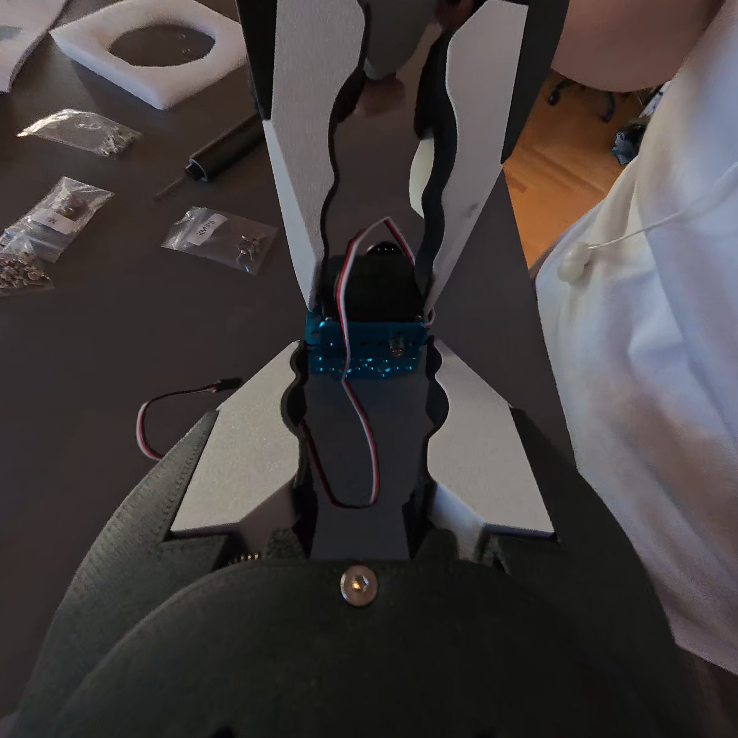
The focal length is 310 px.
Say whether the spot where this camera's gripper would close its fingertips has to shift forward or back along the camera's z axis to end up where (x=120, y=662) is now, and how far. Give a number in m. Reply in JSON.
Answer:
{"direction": "back", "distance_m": 0.110}

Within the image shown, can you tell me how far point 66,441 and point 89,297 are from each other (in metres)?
0.085

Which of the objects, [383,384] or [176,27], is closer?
[383,384]

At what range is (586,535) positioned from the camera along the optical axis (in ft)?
0.198

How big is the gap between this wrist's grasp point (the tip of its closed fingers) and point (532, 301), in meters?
0.128

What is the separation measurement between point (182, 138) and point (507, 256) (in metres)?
0.261

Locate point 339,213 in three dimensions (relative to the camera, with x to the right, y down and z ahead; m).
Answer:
(-0.021, -0.112, 0.223)

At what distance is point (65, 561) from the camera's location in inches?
5.35

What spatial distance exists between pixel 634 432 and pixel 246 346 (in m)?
0.199

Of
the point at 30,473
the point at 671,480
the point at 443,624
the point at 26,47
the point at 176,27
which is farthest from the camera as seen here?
the point at 176,27

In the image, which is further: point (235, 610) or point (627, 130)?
point (627, 130)

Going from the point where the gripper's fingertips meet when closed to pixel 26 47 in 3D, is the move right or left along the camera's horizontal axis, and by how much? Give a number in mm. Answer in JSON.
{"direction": "left", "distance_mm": 281}

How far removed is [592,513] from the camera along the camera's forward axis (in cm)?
6.4

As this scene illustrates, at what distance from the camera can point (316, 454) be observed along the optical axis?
161mm

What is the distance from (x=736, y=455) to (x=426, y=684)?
14.2 centimetres

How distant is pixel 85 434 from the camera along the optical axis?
155mm

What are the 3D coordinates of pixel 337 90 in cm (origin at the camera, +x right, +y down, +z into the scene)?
(-1.0, -8.5, 9.5)

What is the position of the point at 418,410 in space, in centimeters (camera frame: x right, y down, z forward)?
(2.8, 2.3, 17.5)

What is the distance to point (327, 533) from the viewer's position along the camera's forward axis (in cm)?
14.9

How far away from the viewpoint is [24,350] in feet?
0.553

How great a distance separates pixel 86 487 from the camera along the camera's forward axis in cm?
14.7

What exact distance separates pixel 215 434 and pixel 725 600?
0.189m

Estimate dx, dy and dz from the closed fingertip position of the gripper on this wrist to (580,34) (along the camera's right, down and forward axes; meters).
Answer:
(0.129, -0.189, 0.035)

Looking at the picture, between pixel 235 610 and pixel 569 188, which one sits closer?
pixel 235 610

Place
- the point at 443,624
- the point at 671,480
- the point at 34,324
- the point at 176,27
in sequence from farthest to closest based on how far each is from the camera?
the point at 176,27 > the point at 34,324 > the point at 671,480 > the point at 443,624

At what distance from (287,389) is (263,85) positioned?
0.299 feet

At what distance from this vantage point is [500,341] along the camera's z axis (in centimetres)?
19.6
